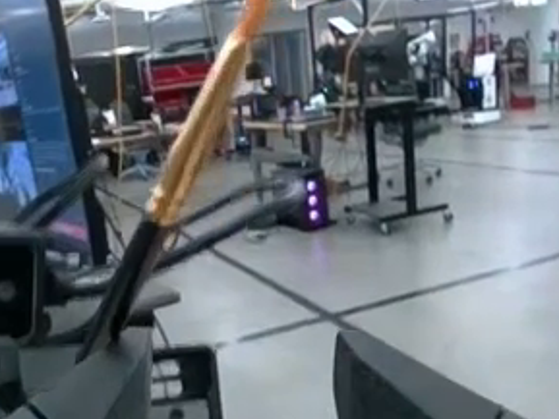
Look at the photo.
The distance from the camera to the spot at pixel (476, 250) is 173 in.
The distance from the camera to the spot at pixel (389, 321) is 133 in.
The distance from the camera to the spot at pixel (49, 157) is 33 in.
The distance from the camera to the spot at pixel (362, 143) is 212 in.
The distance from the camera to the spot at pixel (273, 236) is 200 in.
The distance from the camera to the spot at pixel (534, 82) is 269 in.
